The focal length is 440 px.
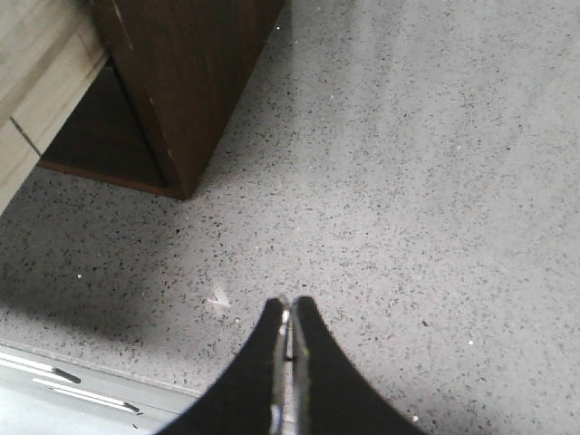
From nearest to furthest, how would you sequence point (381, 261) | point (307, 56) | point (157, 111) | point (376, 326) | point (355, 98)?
point (157, 111) < point (376, 326) < point (381, 261) < point (355, 98) < point (307, 56)

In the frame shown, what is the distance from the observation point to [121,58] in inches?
7.90

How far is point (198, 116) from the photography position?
28.0cm

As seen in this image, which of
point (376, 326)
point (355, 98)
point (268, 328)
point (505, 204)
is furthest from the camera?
point (355, 98)

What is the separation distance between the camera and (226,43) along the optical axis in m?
0.297

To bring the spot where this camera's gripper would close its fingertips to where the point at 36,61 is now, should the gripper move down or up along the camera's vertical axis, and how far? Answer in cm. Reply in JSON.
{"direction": "up", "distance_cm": 8.7}

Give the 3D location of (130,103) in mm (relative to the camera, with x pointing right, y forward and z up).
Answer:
(-82, 224, 52)

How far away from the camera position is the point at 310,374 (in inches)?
3.12

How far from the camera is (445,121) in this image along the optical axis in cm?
33.9

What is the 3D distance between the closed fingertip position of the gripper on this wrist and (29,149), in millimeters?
131

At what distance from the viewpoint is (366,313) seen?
0.856 ft

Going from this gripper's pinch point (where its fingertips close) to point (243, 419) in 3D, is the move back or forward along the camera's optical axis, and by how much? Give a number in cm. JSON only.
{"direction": "back", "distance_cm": 5.2}

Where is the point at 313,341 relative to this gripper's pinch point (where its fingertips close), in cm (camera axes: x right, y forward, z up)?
(0.3, -2.6, 0.5)

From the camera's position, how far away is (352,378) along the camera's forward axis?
78 mm

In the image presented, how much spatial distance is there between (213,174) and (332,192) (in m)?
0.085

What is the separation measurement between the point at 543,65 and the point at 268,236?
27.4cm

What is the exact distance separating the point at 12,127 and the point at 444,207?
0.808ft

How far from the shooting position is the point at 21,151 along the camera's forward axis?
17.2cm

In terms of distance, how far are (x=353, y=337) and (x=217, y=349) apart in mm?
77

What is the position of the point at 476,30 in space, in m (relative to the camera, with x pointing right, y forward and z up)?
(0.162, 0.397, 0.158)

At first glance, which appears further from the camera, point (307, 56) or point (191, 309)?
point (307, 56)

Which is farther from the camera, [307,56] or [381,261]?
[307,56]

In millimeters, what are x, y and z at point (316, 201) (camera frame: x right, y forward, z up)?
(16, 302, 4)

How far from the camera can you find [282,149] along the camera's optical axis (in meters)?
0.326

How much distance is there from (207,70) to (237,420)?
0.246m

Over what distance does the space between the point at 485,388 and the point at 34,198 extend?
305 millimetres

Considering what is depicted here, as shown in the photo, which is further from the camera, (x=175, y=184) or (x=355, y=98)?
(x=355, y=98)
